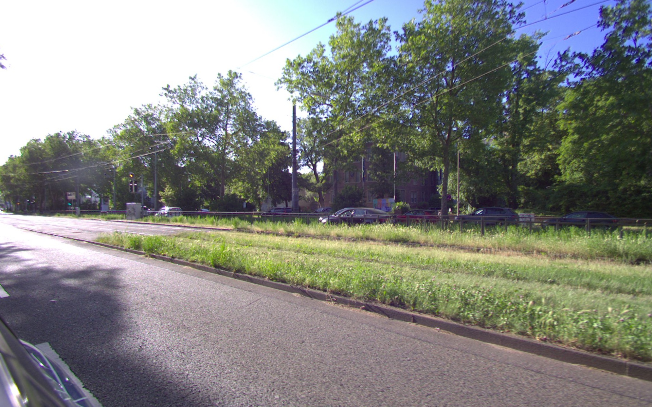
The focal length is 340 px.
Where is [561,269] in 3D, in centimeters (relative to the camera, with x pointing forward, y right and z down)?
(633, 450, 121)

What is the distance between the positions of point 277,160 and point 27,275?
4996cm

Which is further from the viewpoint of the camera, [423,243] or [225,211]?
[225,211]

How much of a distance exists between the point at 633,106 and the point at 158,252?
21476mm

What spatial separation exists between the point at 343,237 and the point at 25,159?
313ft

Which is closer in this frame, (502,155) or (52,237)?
(52,237)

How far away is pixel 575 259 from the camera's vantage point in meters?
8.37

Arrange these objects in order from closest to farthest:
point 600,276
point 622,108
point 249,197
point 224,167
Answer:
point 600,276 < point 622,108 < point 224,167 < point 249,197

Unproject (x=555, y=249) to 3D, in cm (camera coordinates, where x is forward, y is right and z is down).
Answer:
(896, 621, 122)

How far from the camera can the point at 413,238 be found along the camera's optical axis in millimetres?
12267

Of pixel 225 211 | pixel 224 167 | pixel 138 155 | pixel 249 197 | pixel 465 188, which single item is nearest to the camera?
pixel 465 188

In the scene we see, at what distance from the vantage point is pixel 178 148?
4108 cm

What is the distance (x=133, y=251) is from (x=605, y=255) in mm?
13036

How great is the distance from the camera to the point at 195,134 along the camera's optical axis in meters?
42.3

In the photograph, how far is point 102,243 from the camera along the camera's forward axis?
523 inches

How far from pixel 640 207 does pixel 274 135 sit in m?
37.6

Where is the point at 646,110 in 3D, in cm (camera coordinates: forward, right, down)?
(1606, 1544, -426)

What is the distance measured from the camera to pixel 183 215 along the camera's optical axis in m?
31.5

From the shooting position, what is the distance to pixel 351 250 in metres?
9.76

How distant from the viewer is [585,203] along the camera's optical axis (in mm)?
29568

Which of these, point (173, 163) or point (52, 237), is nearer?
point (52, 237)

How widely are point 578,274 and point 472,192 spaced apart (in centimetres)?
3384

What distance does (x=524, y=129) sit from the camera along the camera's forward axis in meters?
38.0
